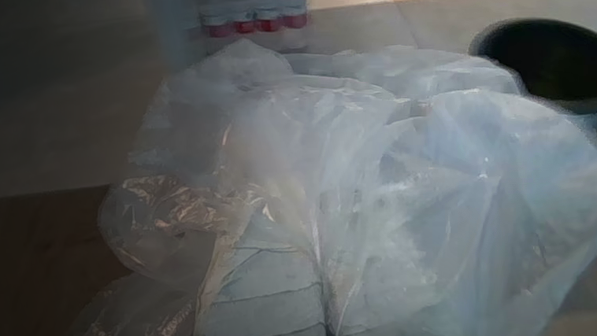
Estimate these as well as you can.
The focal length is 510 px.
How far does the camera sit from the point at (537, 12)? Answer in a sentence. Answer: Measured from the camera, the point at (537, 12) is 1.31 meters away.
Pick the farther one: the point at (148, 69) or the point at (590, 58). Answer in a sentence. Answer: From the camera's viewpoint, the farther of the point at (148, 69) and the point at (590, 58) is the point at (148, 69).
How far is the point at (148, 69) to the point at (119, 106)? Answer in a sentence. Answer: The estimated distance from the point at (119, 106) to the point at (148, 69) is 0.14 meters.
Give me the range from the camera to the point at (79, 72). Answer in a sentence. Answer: The photo places the point at (79, 72) at a depth of 1.21 meters.
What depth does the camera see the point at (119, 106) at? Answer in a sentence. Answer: Along the camera's viewing axis, the point at (119, 106) is 1.12 meters out.
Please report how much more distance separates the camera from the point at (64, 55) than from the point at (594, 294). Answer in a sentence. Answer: The difference in camera distance, the point at (64, 55) minus the point at (594, 294), is 0.44 meters.
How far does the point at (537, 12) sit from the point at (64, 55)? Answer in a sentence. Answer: The distance of the point at (64, 55) from the point at (537, 12) is about 1.21 meters.
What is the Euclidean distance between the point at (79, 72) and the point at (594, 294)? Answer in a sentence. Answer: In the real scene, the point at (79, 72) and the point at (594, 294) are separated by 1.15 meters, point to point.
